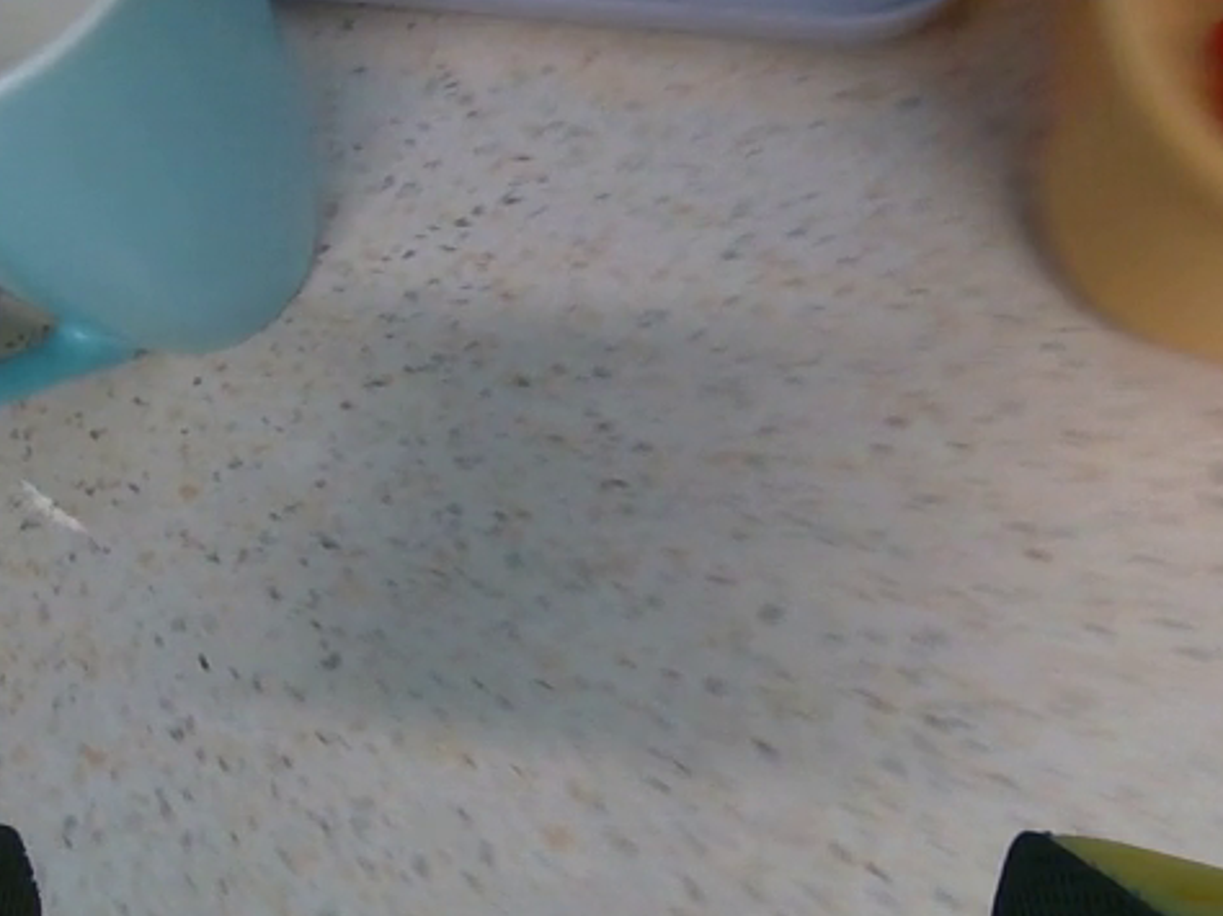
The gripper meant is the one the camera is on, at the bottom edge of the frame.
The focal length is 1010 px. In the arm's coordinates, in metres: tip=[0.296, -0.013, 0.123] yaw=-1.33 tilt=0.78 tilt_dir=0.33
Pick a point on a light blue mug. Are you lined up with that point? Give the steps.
Light blue mug: at (34, 107)
Spot straight below the gripper: (568, 856)
Gap right in the image ≈ -0.069 m
Gap up in the image ≈ 0.101 m
Image right, in the arm's axes = (cos(yaw), sin(yaw)) = (cos(-1.33), sin(-1.33)) = (0.238, -0.971)
Image up, in the arm's axes = (-sin(yaw), cos(yaw)) = (0.971, 0.238)
Move = gap right · image right + gap up · image up = -0.069 · (0.238, -0.971) + 0.101 · (0.971, 0.238) = (0.082, 0.091) m
Target = tip + move = (0.296, -0.013) + (0.082, 0.091) = (0.378, 0.078) m
Length of the move = √(0.082² + 0.091²) = 0.122 m
Lined up (within 0.02 m)? 0.122 ≥ 0.02, so no
